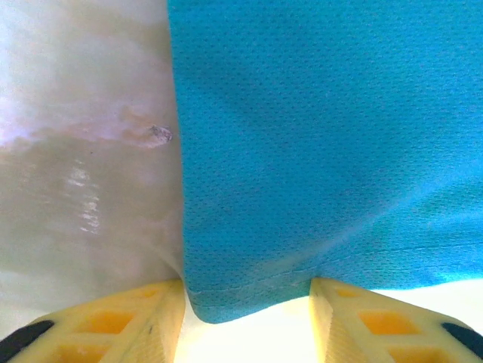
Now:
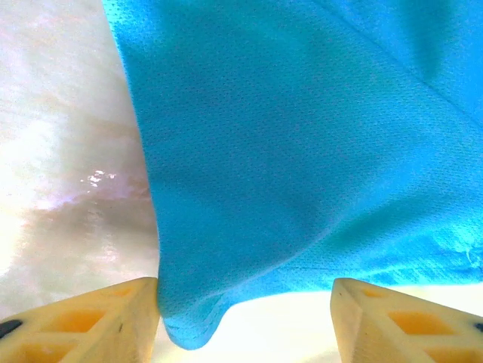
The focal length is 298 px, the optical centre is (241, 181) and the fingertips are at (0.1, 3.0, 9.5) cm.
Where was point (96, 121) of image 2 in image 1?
[74, 1]
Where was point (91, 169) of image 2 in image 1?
[62, 88]
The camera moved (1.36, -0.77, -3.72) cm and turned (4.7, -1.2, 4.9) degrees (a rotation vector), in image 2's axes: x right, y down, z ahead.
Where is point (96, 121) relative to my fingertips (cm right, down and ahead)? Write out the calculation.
In image 1: (74, 1)
Lens distortion: small
Without the rotation = (74, 1) rotated by (-4.7, 1.2, -4.9) degrees = (76, 48)
Shift in y = 48 - 121 = -73 px
Pixels from centre = 48 - 181 = -133 px
Depth = (focal length * move down - pixels from centre * move ahead) / shift = (298 * (-0.77) - (-133) * (-3.72)) / (-73) = (-229.46 - 494.76) / (-73) = -724.22 / (-73) = 9.9 cm
Right of the camera = (x - centre x) * depth / focal length = (96 - 241) * 9.9 / 298 = -4.8 cm
Down from the camera = (y - centre y) * depth / focal length = (121 - 181) * 9.9 / 298 = -2.0 cm
From the fingertips = (right, down, depth) - fingertips = (-4.8, -2.0, 9.9) - (0.1, 3.0, 9.5) = (-4.9, -5.0, 0.4) cm
Between the fingers? no
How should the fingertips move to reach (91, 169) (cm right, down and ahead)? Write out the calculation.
In image 1: (62, 88)
Lens distortion: small
Without the rotation = (62, 88) rotated by (-4.7, 1.2, -4.9) degrees = (68, 130)
Shift in y = 130 - 169 = -39 px
Pixels from centre = 130 - 181 = -51 px
Depth = (focal length * move down - pixels from centre * move ahead) / shift = (298 * (-0.77) - (-51) * (-3.72)) / (-39) = (-229.46 - 189.72) / (-39) = -419.18 / (-39) = 10.7 cm
Right of the camera = (x - centre x) * depth / focal length = (91 - 241) * 10.7 / 298 = -5.4 cm
Down from the camera = (y - centre y) * depth / focal length = (169 - 181) * 10.7 / 298 = -0.4 cm
From the fingertips = (right, down, depth) - fingertips = (-5.4, -0.4, 10.7) - (0.1, 3.0, 9.5) = (-5.5, -3.4, 1.2) cm
Between the fingers? no
